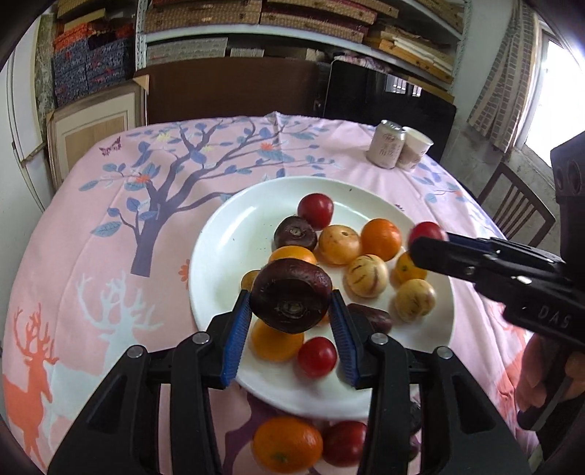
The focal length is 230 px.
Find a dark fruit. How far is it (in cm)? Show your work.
Pixel: (291, 300)
Edge pixels: (254, 280), (327, 310)
Size in pixels = sqrt((327 - 254)**2 + (310 - 280)**2) = 79 px
True size ~ 4.0 cm
Distance from the camera = focal length * true size / size in pixels = 230 * 4.0 / 79 = 11.6 cm
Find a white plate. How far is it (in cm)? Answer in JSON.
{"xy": [219, 256], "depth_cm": 19.6}
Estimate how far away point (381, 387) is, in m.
0.053
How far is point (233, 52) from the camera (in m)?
0.766
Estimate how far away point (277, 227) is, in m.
0.244
